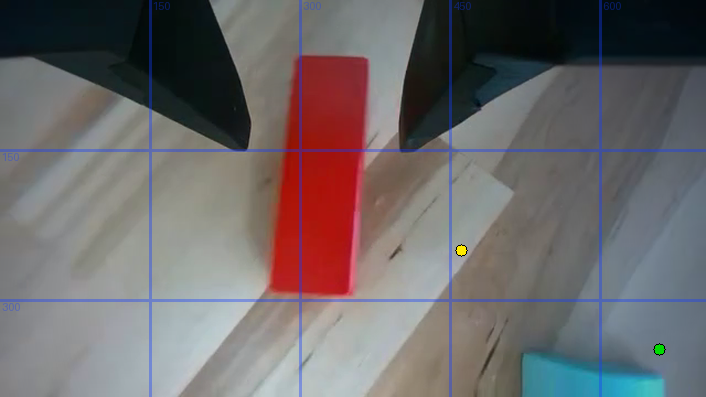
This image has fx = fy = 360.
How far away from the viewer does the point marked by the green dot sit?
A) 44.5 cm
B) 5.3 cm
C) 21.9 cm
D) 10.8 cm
D
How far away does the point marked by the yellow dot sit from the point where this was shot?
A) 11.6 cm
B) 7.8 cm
A
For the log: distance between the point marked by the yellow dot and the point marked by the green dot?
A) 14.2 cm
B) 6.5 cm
B
